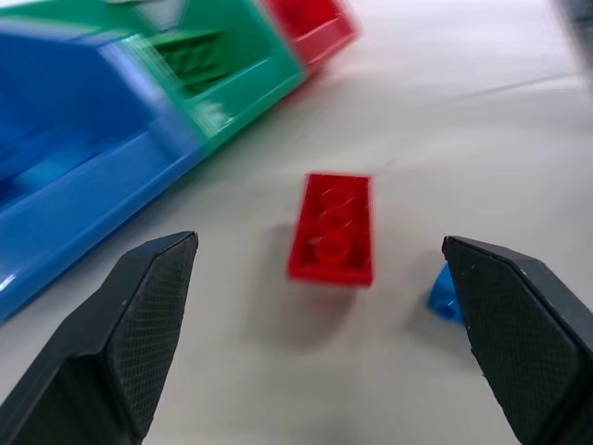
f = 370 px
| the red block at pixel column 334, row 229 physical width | 0.030m |
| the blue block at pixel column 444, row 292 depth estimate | 0.135m |
